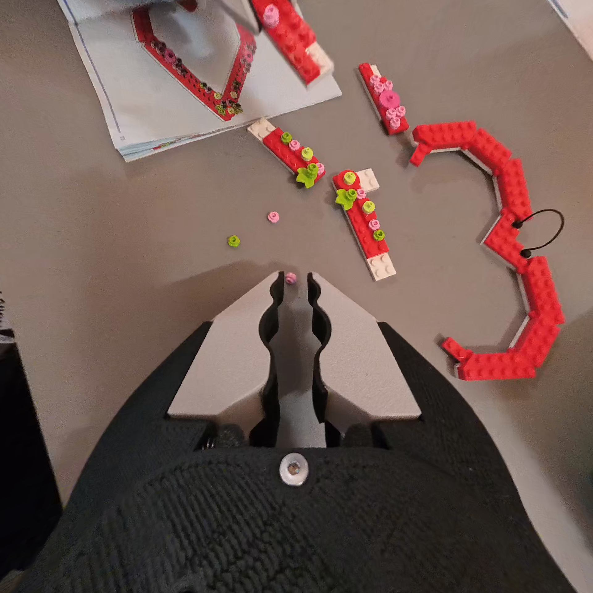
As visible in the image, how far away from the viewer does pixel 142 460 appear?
0.055m

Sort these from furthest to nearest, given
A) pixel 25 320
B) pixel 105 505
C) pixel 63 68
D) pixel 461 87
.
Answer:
pixel 461 87 → pixel 63 68 → pixel 25 320 → pixel 105 505

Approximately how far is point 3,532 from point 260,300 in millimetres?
320

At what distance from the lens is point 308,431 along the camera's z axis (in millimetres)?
149

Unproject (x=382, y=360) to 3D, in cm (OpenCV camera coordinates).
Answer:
(2.7, 2.0, 7.9)

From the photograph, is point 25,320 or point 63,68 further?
point 63,68

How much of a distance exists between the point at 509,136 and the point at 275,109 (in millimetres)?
194

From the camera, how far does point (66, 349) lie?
145 millimetres

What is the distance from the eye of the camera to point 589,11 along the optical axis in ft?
0.796

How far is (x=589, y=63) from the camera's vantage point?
0.757 ft

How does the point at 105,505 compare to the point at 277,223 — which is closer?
the point at 105,505

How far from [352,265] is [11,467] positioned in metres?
0.324

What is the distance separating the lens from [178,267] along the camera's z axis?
0.160 m

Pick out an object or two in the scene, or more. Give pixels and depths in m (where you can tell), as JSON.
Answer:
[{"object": "small pink stud", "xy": [290, 278]}, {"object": "open instruction booklet", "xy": [128, 96], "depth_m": 0.178}]

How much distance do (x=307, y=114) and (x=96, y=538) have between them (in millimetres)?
238

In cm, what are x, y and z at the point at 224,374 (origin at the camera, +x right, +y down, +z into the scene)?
(-2.2, 2.4, 7.5)

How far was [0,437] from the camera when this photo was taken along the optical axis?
0.201m

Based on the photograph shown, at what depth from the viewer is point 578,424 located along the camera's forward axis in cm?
16.6
